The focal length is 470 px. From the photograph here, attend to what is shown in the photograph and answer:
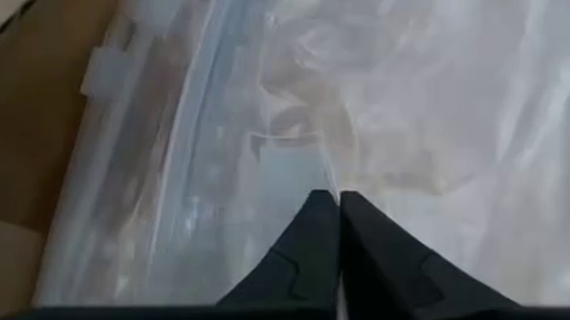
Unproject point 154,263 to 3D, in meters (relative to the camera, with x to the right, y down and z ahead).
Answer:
(-0.031, 0.024, 0.111)

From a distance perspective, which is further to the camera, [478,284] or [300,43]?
[300,43]

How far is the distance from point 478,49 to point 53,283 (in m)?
0.121

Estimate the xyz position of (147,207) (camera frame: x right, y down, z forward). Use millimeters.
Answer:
(-34, 11, 115)

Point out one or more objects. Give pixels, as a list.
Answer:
- clear plastic zip bag (440, 60)

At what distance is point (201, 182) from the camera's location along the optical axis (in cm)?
11.6

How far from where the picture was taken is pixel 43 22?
5.09 inches

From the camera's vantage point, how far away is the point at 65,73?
0.413ft

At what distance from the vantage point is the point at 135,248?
11.3 cm

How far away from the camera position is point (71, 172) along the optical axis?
11.8cm

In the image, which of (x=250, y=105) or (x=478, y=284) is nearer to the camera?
(x=478, y=284)

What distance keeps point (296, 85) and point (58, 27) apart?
0.226ft

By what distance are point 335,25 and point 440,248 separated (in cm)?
6.5

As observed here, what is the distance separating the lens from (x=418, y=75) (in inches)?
4.77

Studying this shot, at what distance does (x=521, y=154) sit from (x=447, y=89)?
0.96 inches

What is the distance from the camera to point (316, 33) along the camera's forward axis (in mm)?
128

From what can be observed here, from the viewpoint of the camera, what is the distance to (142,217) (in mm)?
115
